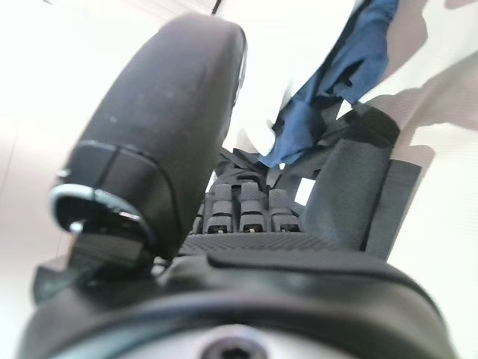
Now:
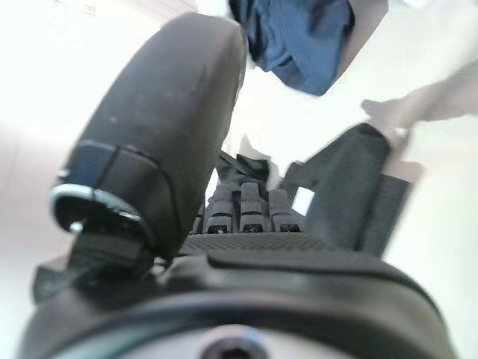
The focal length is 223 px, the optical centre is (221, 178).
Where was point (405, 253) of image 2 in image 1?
[417, 247]
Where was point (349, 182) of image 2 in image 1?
[354, 168]
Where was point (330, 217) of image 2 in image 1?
[333, 207]
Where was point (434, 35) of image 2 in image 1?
[441, 11]
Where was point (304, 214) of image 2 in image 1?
[305, 204]
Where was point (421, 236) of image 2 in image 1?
[435, 227]
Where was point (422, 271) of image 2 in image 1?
[437, 266]
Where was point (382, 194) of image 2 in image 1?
[390, 181]
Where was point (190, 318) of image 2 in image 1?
on the gripper
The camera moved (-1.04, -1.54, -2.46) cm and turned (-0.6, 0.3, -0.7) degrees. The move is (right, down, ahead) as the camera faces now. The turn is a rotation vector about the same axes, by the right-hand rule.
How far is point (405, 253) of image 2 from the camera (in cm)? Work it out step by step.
In image 1: (417, 247)
Lens distortion: small
With the camera's turn undone = (417, 247) rotated by (0.6, -0.3, 0.7) degrees = (413, 247)
Parallax in x = 413 - 405 = 8 px, too small to triangulate
Depth by eye: about 25.3 cm
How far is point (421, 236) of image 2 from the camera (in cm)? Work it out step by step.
In image 1: (435, 227)
Lens distortion: small
With the camera's turn undone = (435, 227) rotated by (0.6, -0.3, 0.7) degrees = (432, 227)
Parallax in x = 432 - 421 = 11 px
Pixels from centre = 432 - 221 = 211 px
Depth = (focal length * move right - pixels from centre * move ahead) / parallax = (223 * (-1.04) - 211 * (-2.46)) / 11 = (-231.92 - (-519.06)) / 11 = 287.14 / 11 = 26.1 cm
